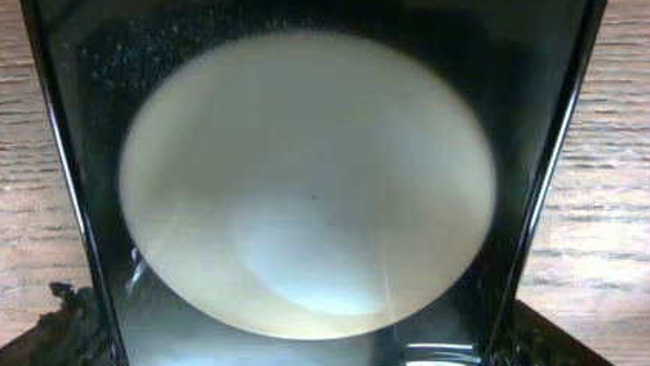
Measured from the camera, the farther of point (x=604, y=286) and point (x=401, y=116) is point (x=604, y=286).
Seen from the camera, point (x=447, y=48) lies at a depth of 2.5 in.
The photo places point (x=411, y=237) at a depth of 3.0 in.
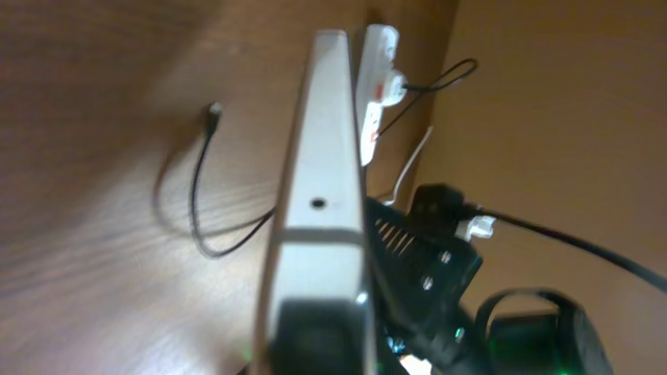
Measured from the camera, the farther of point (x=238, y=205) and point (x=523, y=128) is point (x=523, y=128).
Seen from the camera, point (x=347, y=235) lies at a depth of 2.9 in.
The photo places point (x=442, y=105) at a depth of 33.2 in.
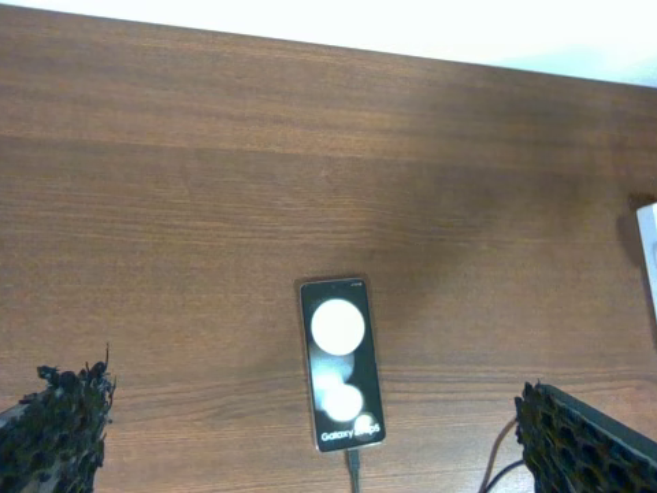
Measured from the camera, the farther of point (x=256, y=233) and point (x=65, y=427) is point (x=256, y=233).
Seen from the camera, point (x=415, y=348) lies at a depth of 18.8 in.
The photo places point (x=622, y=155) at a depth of 24.3 in.
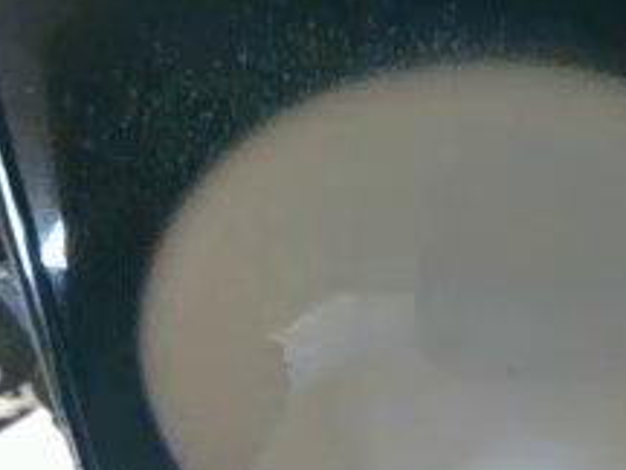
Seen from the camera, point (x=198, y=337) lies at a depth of 2.9 in.
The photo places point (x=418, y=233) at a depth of 2.7 in.
